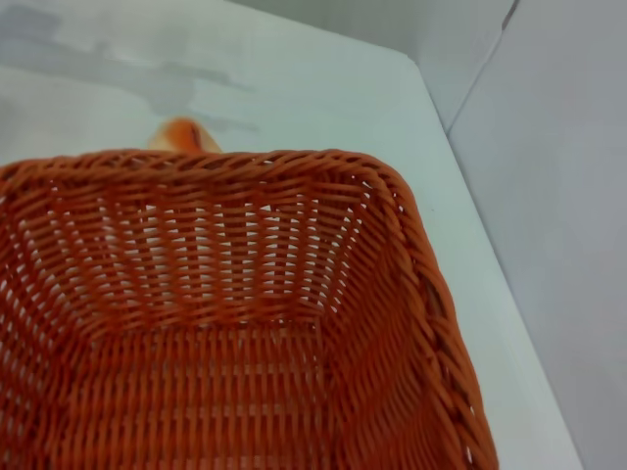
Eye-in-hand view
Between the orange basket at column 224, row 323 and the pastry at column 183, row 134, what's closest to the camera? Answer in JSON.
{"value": "orange basket"}

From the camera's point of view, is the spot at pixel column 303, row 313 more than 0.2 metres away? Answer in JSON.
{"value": true}

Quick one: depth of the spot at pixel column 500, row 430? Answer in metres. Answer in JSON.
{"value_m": 0.366}

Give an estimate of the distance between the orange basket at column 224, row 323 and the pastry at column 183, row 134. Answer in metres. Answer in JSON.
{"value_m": 0.147}

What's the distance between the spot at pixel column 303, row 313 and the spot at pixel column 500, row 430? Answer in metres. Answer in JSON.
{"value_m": 0.140}

